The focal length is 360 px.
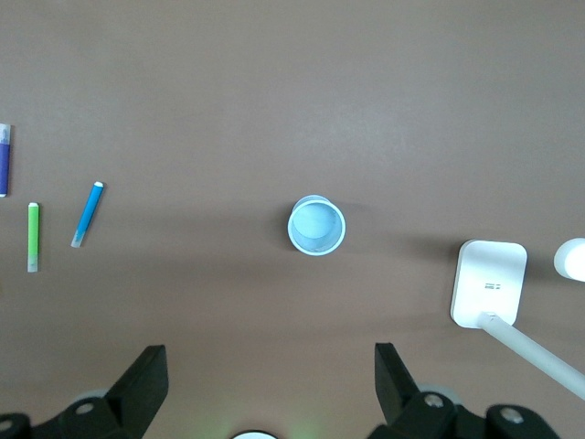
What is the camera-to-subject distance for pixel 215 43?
0.61m

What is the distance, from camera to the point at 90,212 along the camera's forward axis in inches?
25.48

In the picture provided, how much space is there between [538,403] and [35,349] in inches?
39.95

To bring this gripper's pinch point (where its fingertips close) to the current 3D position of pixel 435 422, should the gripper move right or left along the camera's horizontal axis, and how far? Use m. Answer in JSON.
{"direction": "right", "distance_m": 0.049}

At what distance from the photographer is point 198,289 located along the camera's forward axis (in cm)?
67.7

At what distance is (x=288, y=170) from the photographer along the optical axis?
642mm

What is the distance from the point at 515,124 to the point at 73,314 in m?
0.90

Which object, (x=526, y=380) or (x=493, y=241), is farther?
(x=526, y=380)

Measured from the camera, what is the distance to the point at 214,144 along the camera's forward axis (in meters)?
0.64

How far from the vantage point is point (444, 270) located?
26.18 inches

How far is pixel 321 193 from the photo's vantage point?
2.125 ft

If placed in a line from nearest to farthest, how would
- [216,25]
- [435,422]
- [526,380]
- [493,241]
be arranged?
[435,422]
[216,25]
[493,241]
[526,380]

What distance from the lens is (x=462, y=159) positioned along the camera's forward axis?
2.081ft

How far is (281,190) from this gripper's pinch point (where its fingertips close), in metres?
0.50

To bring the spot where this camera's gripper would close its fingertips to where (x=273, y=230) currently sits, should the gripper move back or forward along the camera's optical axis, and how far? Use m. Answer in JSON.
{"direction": "forward", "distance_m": 0.495}

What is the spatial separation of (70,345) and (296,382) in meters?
0.46

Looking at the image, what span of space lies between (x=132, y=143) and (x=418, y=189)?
52.5 cm

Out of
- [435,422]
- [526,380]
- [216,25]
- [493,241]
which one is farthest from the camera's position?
[526,380]

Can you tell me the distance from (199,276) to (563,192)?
2.268 feet

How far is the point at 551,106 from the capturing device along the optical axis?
24.35 inches

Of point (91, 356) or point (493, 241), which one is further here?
point (91, 356)

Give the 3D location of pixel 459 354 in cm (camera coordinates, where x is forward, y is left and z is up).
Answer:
(69.0, -32.4, -26.2)

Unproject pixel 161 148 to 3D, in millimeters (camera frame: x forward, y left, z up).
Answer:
(639, 241, 131)

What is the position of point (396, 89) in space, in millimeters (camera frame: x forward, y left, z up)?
(618, -178, 231)

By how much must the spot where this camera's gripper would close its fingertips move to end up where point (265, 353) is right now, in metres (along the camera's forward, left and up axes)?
(0.532, 0.047, -0.201)

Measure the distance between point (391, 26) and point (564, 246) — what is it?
45.6 cm
